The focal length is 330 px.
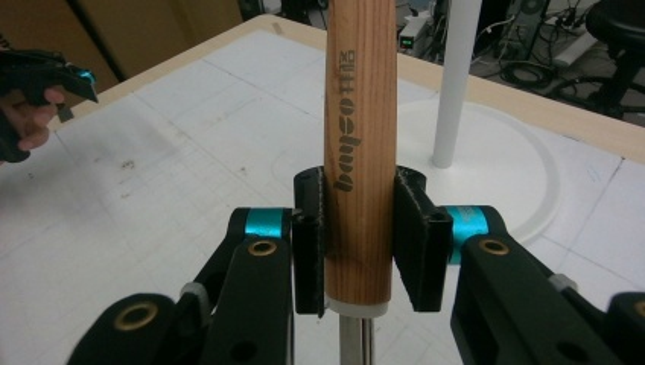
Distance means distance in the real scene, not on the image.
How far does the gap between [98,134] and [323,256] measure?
0.505m

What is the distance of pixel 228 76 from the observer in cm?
52.3

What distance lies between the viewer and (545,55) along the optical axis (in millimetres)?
1501

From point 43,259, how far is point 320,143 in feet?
0.997

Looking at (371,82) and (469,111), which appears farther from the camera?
(469,111)

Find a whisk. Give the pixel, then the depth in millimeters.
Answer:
[359,137], 91 millimeters

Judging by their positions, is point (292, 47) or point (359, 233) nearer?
point (359, 233)

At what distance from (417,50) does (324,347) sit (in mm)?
1642

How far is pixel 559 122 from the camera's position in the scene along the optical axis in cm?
37.1

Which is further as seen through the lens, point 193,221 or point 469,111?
point 469,111

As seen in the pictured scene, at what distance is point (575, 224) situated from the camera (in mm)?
273

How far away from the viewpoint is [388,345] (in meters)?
0.226

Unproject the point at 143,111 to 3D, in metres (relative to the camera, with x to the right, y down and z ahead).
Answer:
(-0.265, -0.104, 0.488)

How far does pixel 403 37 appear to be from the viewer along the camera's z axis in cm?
157.2

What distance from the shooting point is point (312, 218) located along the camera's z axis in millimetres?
77

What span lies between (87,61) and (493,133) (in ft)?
6.299

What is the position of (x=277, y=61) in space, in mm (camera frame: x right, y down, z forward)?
(-72, -195, 535)

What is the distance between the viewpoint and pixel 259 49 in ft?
1.881
